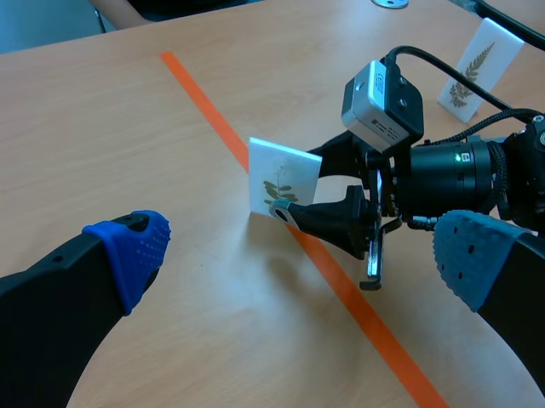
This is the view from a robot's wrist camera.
- foreground pick, the point at (173, 314) vs the point at (408, 253): point at (173, 314)
- the point at (94, 90) depth from viewpoint (inches): 16.9
- the point at (222, 138) depth (inches): 15.5
- extra depth of the point at (524, 96) over the point at (282, 133) (inches): 2.7
- distance from camera to the point at (162, 286) (inches): 11.4
- est. distance the point at (282, 133) to the point at (408, 253) (inches): 7.8
